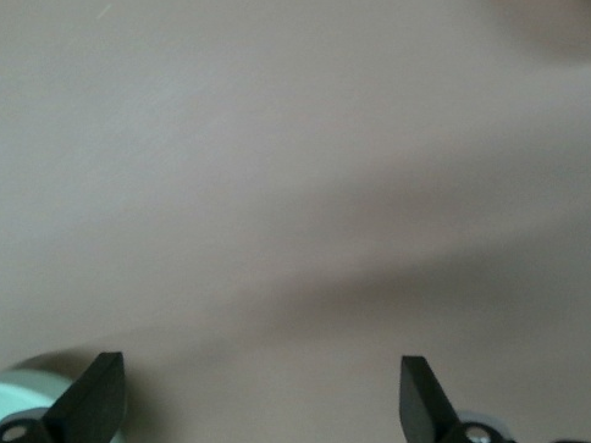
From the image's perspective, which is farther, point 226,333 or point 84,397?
point 226,333

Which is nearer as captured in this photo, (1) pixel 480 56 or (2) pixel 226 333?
(1) pixel 480 56

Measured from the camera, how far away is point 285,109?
11.35 inches

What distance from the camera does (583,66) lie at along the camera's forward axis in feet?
0.896

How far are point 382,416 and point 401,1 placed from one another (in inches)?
10.33

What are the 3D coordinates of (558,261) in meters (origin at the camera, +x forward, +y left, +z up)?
(0.293, -0.164, -0.025)

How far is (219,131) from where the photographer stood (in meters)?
0.293

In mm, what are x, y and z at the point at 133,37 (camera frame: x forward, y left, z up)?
(286, 100, 115)

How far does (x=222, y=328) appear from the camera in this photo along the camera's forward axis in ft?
1.023

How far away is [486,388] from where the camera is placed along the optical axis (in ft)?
1.010

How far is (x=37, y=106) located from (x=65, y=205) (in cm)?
6.5

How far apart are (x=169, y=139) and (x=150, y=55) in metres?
0.053

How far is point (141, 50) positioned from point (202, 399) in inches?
9.02

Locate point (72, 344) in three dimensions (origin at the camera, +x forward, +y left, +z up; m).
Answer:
(0.319, 0.148, -0.082)

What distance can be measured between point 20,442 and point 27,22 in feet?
0.899

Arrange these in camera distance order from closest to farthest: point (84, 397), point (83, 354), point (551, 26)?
point (84, 397), point (551, 26), point (83, 354)

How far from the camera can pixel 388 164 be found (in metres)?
0.290

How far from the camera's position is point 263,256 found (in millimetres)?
303

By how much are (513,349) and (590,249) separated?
0.258 feet

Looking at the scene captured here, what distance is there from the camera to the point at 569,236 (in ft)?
0.952

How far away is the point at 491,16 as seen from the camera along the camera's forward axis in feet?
0.891

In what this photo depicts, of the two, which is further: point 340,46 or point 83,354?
point 83,354

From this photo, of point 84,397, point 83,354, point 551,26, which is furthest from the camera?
point 83,354
